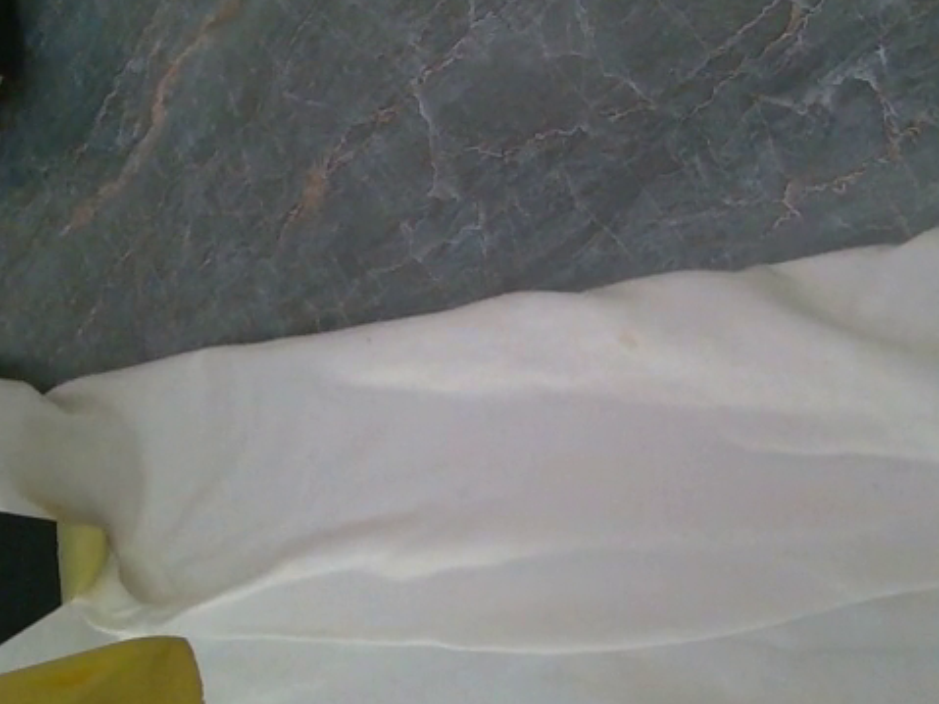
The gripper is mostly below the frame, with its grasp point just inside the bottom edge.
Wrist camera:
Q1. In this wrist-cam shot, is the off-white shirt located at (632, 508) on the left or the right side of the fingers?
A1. right

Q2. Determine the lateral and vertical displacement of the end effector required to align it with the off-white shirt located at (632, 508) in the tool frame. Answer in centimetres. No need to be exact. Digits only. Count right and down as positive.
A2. [2, 7]

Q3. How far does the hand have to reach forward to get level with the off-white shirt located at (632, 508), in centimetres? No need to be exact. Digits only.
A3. 14

